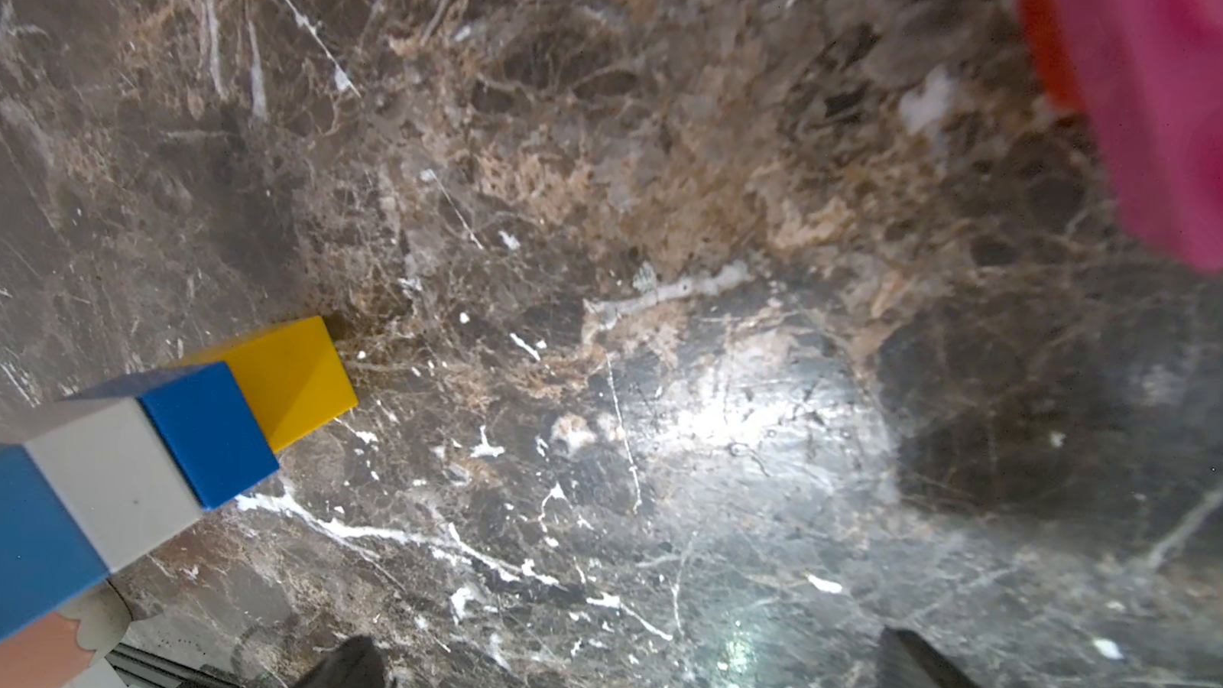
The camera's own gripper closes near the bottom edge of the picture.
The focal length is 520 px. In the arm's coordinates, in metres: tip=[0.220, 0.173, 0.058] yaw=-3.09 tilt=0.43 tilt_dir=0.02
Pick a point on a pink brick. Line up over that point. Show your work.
Pink brick: pixel (1211, 10)
Going straight down, the gripper lands at: (713, 492)
Error right in the picture ≈ 0.048 m
Error up in the picture ≈ 0.094 m
Picture right, in the arm's axes = (cos(yaw), sin(yaw)) = (cos(-3.09), sin(-3.09)) = (-0.999, -0.052)
Picture up, in the arm's axes = (-sin(yaw), cos(yaw)) = (0.052, -0.999)
Move = error right × picture right + error up × picture up = 0.048 × (-0.999, -0.052) + 0.094 × (0.052, -0.999) = (-0.043, -0.096) m
Goal = tip + move = (0.220, 0.173) + (-0.043, -0.096) = (0.177, 0.077) m
Length of the move = √((-0.043)² + (-0.096)²) = 0.105 m
Lined up already (within 0.02 m)? 0.105 ≥ 0.02, so no
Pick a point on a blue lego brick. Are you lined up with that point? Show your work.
Blue lego brick: pixel (202, 417)
Going straight down, the gripper lands at: (713, 492)
Error right in the picture ≈ -0.120 m
Error up in the picture ≈ 0.020 m
Picture right, in the arm's axes = (cos(yaw), sin(yaw)) = (cos(-3.09), sin(-3.09)) = (-0.999, -0.052)
Picture up, in the arm's axes = (-sin(yaw), cos(yaw)) = (0.052, -0.999)
Move = error right × picture right + error up × picture up = -0.120 × (-0.999, -0.052) + 0.020 × (0.052, -0.999) = (0.121, -0.014) m
Goal = tip + move = (0.220, 0.173) + (0.121, -0.014) = (0.341, 0.159) m
Length of the move = √(0.121² + (-0.014)²) = 0.122 m
Lined up (within 0.02 m)? 0.122 ≥ 0.02, so no
